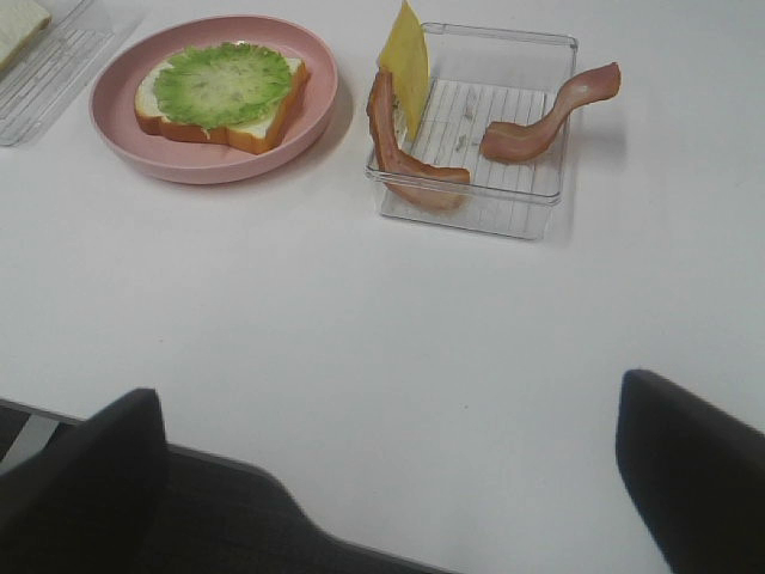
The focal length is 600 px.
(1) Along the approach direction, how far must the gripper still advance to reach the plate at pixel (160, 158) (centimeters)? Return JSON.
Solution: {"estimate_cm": 37.8}
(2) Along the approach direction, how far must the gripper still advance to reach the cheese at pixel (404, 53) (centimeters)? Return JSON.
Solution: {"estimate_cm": 37.7}
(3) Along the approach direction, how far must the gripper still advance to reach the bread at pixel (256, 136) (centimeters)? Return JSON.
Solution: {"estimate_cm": 36.7}
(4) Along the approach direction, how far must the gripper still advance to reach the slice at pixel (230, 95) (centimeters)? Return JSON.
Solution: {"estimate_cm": 39.6}
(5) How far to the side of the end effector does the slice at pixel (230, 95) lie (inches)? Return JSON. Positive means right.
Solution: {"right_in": -4.5}
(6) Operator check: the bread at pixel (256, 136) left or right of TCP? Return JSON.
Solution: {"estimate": "left"}
